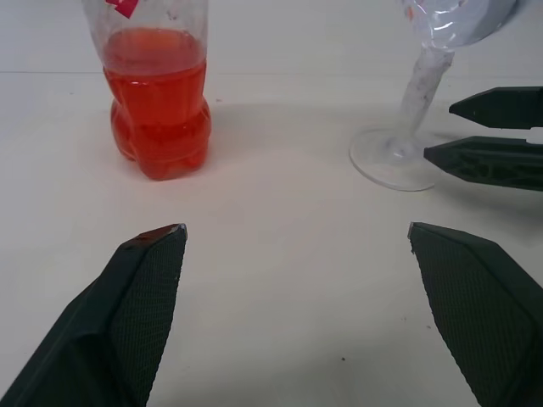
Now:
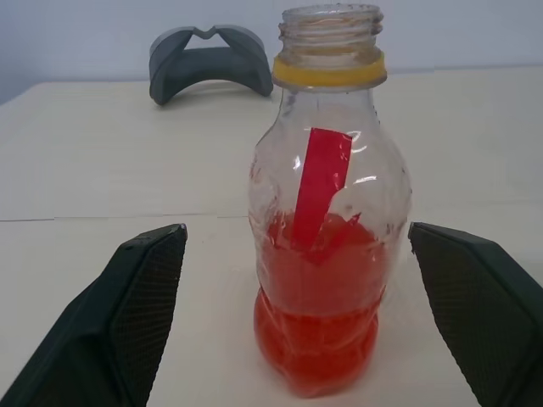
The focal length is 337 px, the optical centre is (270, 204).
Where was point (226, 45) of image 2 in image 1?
out of view
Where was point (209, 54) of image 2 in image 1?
out of view
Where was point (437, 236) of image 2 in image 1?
on the gripper
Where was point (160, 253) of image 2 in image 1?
on the gripper
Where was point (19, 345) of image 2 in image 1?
out of view
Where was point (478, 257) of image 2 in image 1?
on the gripper
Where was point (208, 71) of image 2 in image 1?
out of view
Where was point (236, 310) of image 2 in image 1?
[96, 138]
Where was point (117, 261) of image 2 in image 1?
on the gripper
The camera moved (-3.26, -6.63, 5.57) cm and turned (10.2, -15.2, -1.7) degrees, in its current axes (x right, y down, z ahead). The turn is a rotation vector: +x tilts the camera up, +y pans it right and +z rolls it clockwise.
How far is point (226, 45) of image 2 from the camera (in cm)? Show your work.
Same point in image 1: out of view, so can't triangulate
Depth ≈ 45.0 cm
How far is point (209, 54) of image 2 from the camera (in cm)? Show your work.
Same point in image 1: out of view, so can't triangulate
Depth ≈ 47.1 cm
